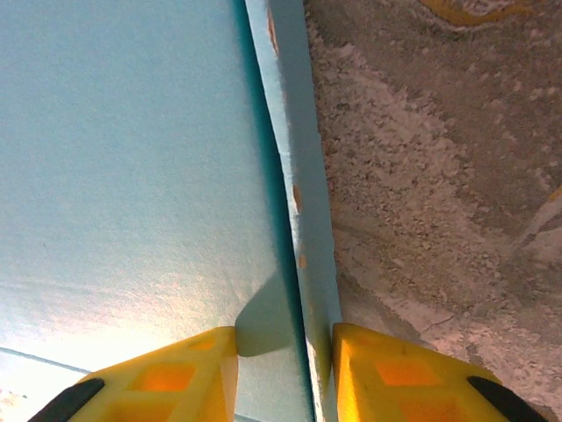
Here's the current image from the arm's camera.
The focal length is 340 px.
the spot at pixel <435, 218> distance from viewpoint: 3.5 inches.
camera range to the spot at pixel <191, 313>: 4.5 inches.
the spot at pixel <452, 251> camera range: 3.6 inches.
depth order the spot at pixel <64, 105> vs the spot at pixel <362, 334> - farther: The spot at pixel <64, 105>.
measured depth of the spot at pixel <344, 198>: 3.8 inches.
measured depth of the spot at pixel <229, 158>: 3.6 inches.
